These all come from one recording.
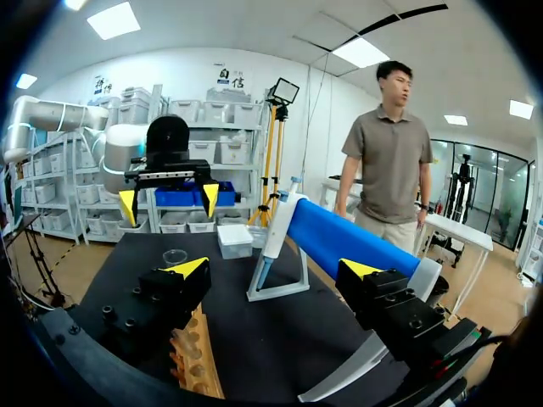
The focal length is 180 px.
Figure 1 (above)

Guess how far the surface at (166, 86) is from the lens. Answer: Approximately 166 cm.
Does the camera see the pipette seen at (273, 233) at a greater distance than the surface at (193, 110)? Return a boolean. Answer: False
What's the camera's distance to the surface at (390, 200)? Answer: Approximately 73 cm.
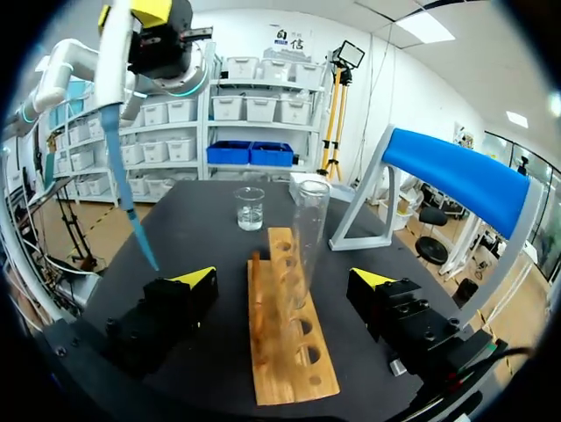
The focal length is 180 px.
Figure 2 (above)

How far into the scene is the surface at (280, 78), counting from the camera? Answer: Approximately 148 cm.
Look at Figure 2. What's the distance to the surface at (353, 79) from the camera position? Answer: Approximately 194 cm.
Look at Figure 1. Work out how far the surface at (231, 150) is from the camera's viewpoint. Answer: Approximately 167 cm.
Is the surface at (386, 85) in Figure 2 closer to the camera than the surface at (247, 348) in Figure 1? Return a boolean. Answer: False
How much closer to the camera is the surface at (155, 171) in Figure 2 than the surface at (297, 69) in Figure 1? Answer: 32 cm.
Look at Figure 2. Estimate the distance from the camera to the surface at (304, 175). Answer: Approximately 61 cm.
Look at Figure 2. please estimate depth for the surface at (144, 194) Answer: Approximately 178 cm.
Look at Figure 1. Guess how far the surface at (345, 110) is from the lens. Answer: Approximately 271 cm.
